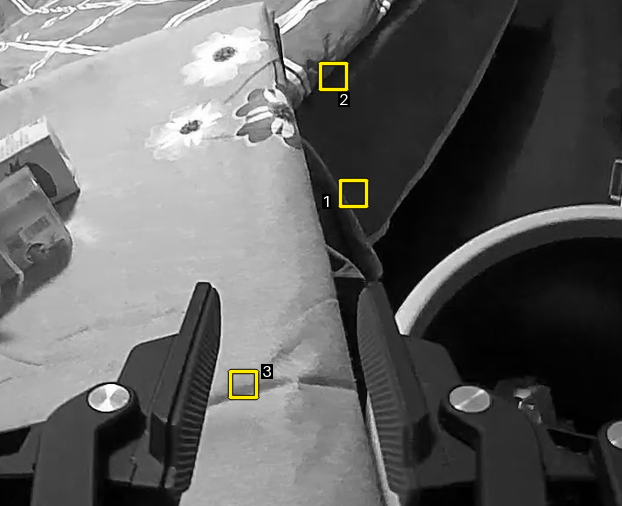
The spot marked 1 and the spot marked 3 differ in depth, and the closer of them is the spot marked 3.
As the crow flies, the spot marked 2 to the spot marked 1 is 0.198 meters.
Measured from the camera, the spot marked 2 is 0.788 meters away.
